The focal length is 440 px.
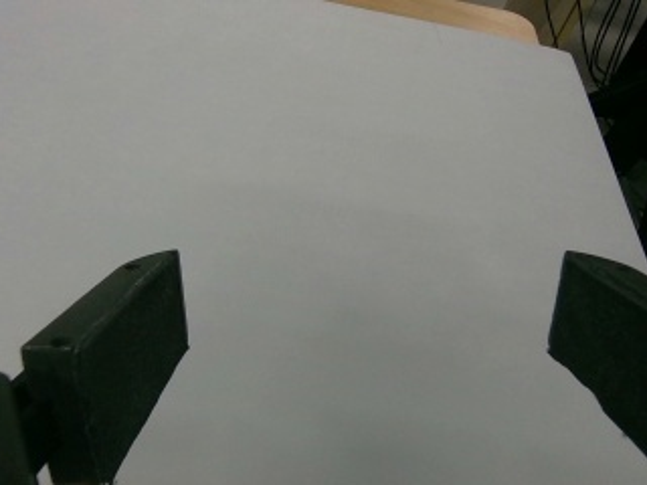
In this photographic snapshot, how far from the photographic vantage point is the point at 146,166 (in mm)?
198

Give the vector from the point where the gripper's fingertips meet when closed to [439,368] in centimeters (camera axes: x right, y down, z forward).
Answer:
(3.0, 3.8, 4.2)

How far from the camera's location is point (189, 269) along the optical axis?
0.168 metres

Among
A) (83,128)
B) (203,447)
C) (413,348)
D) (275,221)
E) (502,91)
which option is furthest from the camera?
(502,91)

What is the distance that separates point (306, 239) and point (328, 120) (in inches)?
3.19

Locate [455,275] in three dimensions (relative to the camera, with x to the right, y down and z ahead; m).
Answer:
(0.054, 0.014, 0.179)

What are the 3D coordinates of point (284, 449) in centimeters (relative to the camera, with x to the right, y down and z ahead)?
(-1.2, 6.3, 13.3)

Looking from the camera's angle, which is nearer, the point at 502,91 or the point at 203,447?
the point at 203,447

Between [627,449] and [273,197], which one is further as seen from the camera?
[273,197]

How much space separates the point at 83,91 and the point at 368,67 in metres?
0.159

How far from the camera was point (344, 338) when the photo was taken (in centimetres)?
15.7

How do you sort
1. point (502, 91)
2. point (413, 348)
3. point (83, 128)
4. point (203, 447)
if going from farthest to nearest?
point (502, 91), point (83, 128), point (413, 348), point (203, 447)

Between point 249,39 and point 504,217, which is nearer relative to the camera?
point 504,217

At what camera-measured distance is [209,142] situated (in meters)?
0.211

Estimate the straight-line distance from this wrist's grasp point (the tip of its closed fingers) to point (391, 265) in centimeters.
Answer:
6.9

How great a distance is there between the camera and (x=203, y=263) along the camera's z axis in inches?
6.69

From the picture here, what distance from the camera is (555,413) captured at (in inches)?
5.86

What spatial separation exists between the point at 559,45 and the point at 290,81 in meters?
1.258

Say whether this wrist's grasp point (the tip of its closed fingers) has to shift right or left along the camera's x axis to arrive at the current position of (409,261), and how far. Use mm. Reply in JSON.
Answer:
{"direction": "right", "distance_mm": 25}

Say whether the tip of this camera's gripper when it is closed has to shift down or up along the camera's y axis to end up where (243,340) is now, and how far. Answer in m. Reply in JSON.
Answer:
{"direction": "down", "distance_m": 0.028}

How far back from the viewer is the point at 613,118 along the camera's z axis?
1077 millimetres

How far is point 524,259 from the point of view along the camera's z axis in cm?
18.9

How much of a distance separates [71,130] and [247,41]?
11.9 cm

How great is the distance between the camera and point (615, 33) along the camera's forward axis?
1.320m

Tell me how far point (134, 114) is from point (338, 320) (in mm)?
147

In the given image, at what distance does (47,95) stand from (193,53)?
81 mm

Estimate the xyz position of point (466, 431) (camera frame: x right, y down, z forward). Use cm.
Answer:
(4.7, 6.2, 14.2)
